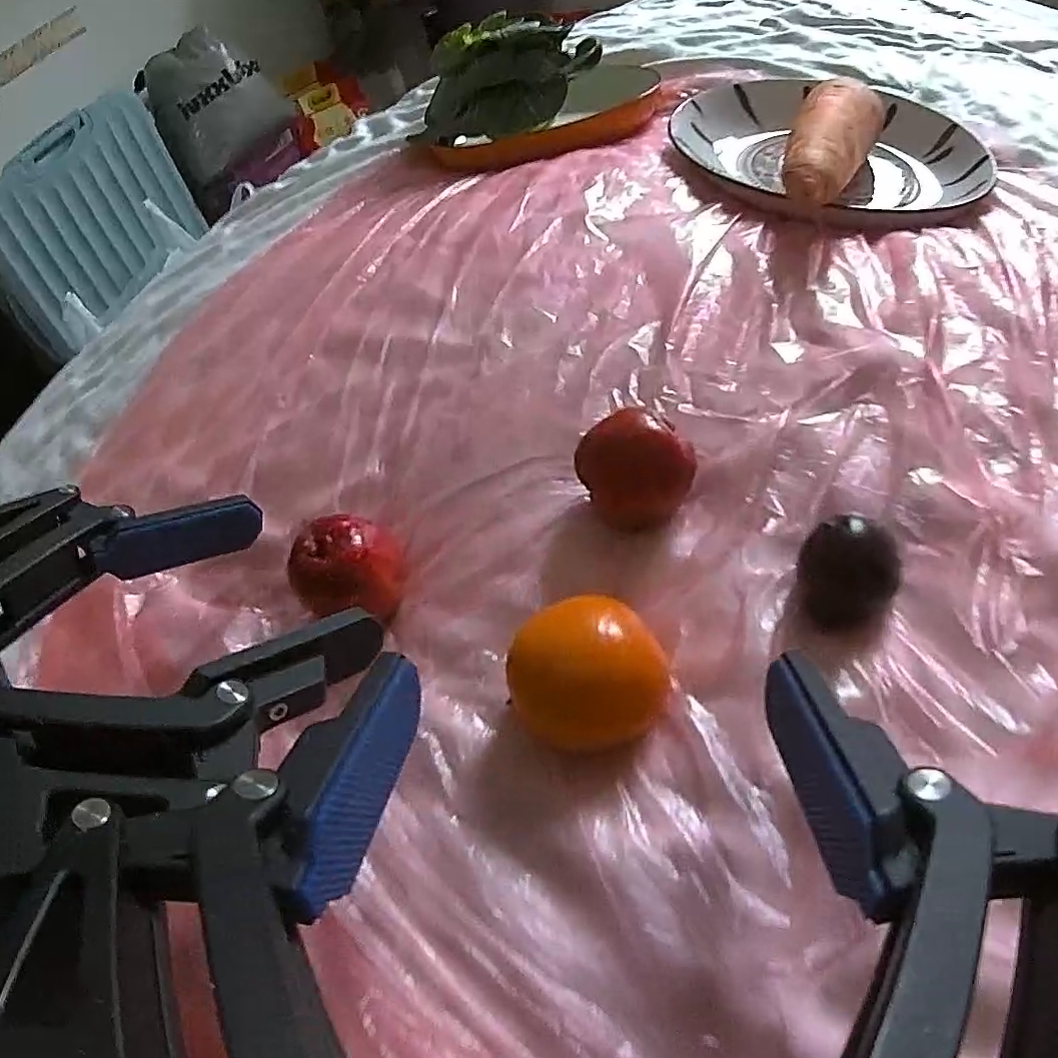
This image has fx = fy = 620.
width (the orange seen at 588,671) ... 1.5in
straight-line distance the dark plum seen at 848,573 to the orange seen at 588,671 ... 2.6in
